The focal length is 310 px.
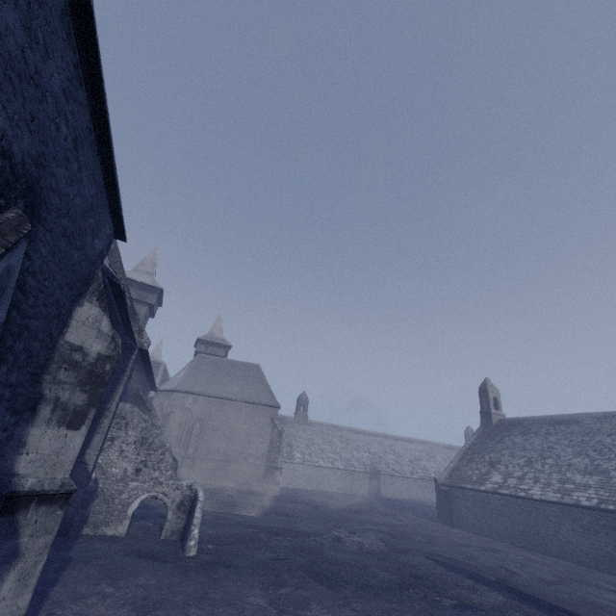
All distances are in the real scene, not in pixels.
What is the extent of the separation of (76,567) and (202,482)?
1977 centimetres

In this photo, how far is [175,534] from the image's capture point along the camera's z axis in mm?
11969

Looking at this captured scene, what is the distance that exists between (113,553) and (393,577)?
30.8 ft

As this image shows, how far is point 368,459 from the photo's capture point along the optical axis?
45469mm

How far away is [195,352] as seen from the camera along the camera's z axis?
128 feet

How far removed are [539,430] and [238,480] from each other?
84.1ft

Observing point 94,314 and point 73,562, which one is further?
point 73,562

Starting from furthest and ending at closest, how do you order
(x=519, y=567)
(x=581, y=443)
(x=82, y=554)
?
(x=581, y=443) > (x=519, y=567) > (x=82, y=554)

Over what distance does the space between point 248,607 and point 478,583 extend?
30.3 ft

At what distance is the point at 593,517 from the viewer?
17.0m

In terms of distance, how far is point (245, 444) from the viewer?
1119 inches

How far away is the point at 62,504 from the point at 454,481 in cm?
2824

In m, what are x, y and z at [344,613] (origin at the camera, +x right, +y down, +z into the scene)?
(0.91, 7.74, 7.80)

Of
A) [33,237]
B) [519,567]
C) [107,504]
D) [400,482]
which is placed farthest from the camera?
[400,482]

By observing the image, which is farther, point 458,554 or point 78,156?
point 458,554

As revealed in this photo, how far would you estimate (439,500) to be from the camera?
25.9 m

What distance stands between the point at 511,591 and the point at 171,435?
25.4 metres

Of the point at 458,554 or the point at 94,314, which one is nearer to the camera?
the point at 94,314

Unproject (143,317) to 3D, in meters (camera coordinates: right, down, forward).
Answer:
(-14.14, 0.79, 26.53)

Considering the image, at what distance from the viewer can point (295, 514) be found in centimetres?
2069

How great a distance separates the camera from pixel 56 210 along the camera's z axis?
14.4 feet

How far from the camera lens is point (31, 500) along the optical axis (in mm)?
5117

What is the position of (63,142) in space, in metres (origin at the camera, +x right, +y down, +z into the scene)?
(-3.23, -2.18, 4.06)
